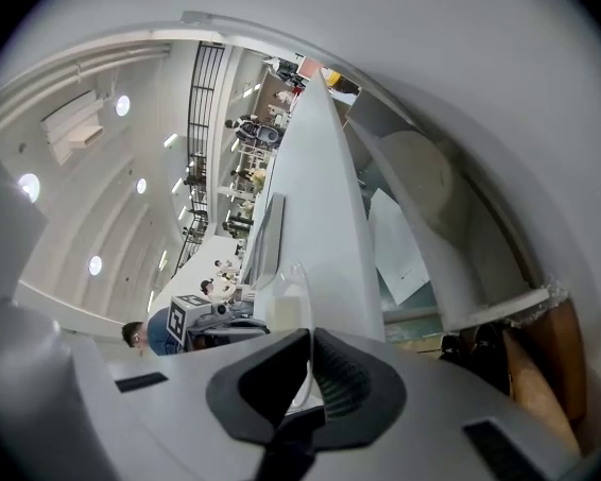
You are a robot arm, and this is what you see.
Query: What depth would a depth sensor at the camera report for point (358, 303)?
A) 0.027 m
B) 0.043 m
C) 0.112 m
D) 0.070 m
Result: C
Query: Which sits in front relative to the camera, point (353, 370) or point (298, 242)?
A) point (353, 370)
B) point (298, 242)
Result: A
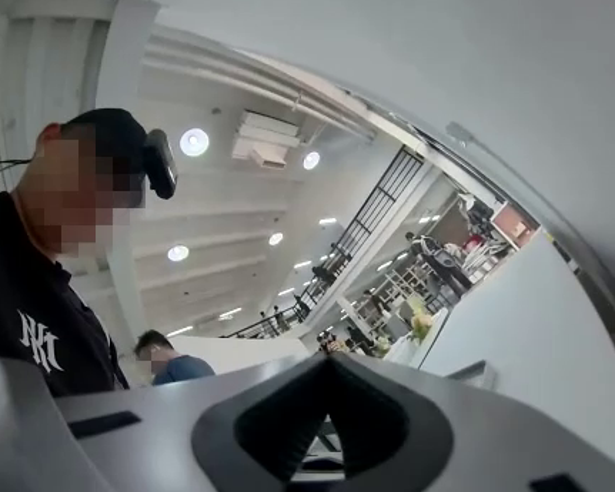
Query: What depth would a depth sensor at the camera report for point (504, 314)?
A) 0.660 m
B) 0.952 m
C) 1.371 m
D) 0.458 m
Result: D
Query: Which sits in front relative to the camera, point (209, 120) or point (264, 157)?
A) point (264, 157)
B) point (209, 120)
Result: B
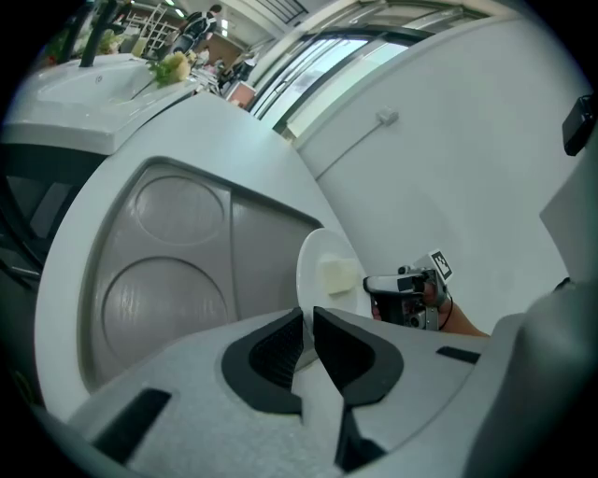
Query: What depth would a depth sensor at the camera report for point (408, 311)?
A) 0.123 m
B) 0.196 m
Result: B
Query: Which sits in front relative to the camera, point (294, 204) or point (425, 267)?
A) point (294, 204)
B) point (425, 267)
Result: B
